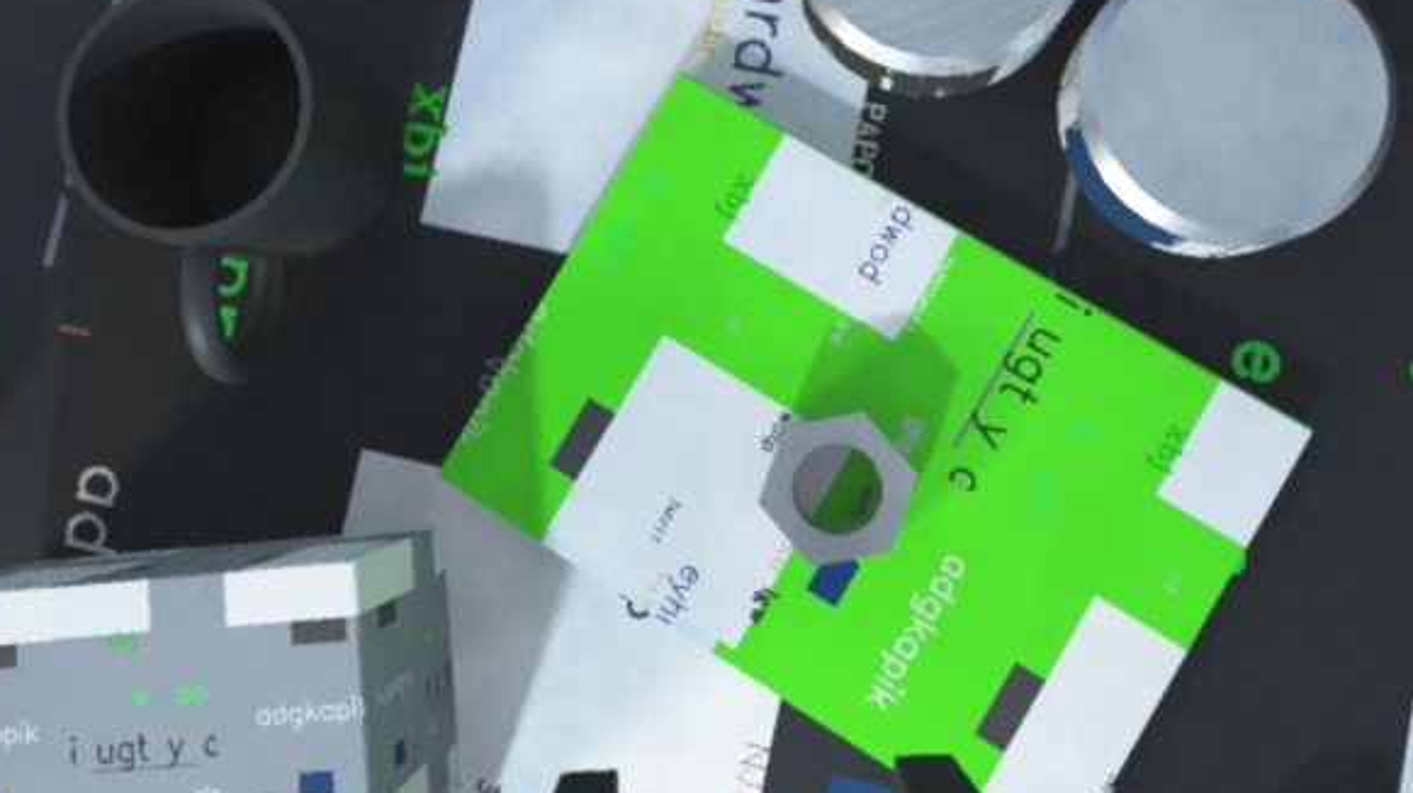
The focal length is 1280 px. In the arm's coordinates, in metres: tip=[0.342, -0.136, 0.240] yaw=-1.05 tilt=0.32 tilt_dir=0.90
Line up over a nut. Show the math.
Nut: at (847, 536)
Spot straight below the gripper: (791, 551)
Gap right in the picture ≈ 0.015 m
Gap up in the picture ≈ 0.006 m
Picture right, in the arm's axes = (cos(yaw), sin(yaw)) = (cos(-1.05), sin(-1.05)) = (0.498, -0.867)
Picture up, in the arm's axes = (-sin(yaw), cos(yaw)) = (0.867, 0.498)
Move = gap right × picture right + gap up × picture up = 0.015 × (0.498, -0.867) + 0.006 × (0.867, 0.498) = (0.013, -0.010) m
New position = tip + move = (0.342, -0.136) + (0.013, -0.010) = (0.355, -0.146) m
Distance to move = √(0.013² + (-0.010)²) = 0.016 m
Lined up to begin with (within 0.02 m)? 0.016 < 0.02, so yes
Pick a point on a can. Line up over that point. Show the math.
Can: at (1226, 100)
Spot straight below the gripper: (791, 551)
Gap right in the picture ≈ 0.124 m
Gap up in the picture ≈ 0.120 m
Picture right, in the arm's axes = (cos(yaw), sin(yaw)) = (cos(-1.05), sin(-1.05)) = (0.498, -0.867)
Picture up, in the arm's axes = (-sin(yaw), cos(yaw)) = (0.867, 0.498)
Move = gap right × picture right + gap up × picture up = 0.124 × (0.498, -0.867) + 0.120 × (0.867, 0.498) = (0.166, -0.048) m
New position = tip + move = (0.342, -0.136) + (0.166, -0.048) = (0.508, -0.184) m
Distance to move = √(0.166² + (-0.048)²) = 0.173 m
Lined up to begin with (within 0.02 m)? 0.173 ≥ 0.02, so no
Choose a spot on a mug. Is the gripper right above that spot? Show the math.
Mug: at (215, 137)
Spot straight below the gripper: (791, 551)
Gap right in the picture ≈ -0.179 m
Gap up in the picture ≈ 0.135 m
Picture right, in the arm's axes = (cos(yaw), sin(yaw)) = (cos(-1.05), sin(-1.05)) = (0.498, -0.867)
Picture up, in the arm's axes = (-sin(yaw), cos(yaw)) = (0.867, 0.498)
Move = gap right × picture right + gap up × picture up = -0.179 × (0.498, -0.867) + 0.135 × (0.867, 0.498) = (0.028, 0.222) m
New position = tip + move = (0.342, -0.136) + (0.028, 0.222) = (0.370, 0.086) m
Distance to move = √(0.028² + 0.222²) = 0.224 m
Lined up (within 0.02 m)? 0.224 ≥ 0.02, so no
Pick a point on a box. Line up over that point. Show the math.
Box: at (186, 687)
Spot straight below the gripper: (791, 551)
Gap right in the picture ≈ -0.151 m
Gap up in the picture ≈ -0.020 m
Picture right, in the arm's axes = (cos(yaw), sin(yaw)) = (cos(-1.05), sin(-1.05)) = (0.498, -0.867)
Picture up, in the arm's axes = (-sin(yaw), cos(yaw)) = (0.867, 0.498)
Move = gap right × picture right + gap up × picture up = -0.151 × (0.498, -0.867) + (-0.020) × (0.867, 0.498) = (-0.093, 0.121) m
New position = tip + move = (0.342, -0.136) + (-0.093, 0.121) = (0.249, -0.015) m
Distance to move = √((-0.093)² + 0.121²) = 0.153 m
Lined up to begin with (within 0.02 m)? 0.153 ≥ 0.02, so no
